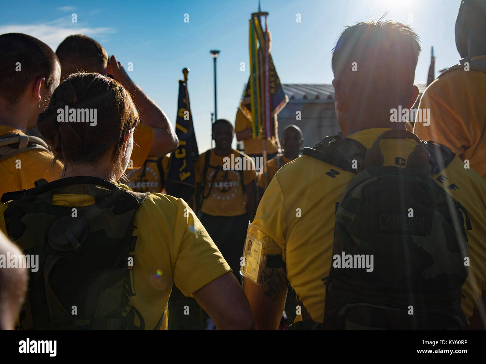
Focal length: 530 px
**Question:** Edge to edge, how wide is the camouflage backpack at (x=394, y=240)? Answer in feet. No need to be exact.
**Answer:** ~1 foot

**Question:** Could you estimate how far the shirt sleeve at (x=194, y=253) is from the camera? Answer in feet. No need to be exact.
**Answer:** ~4 feet

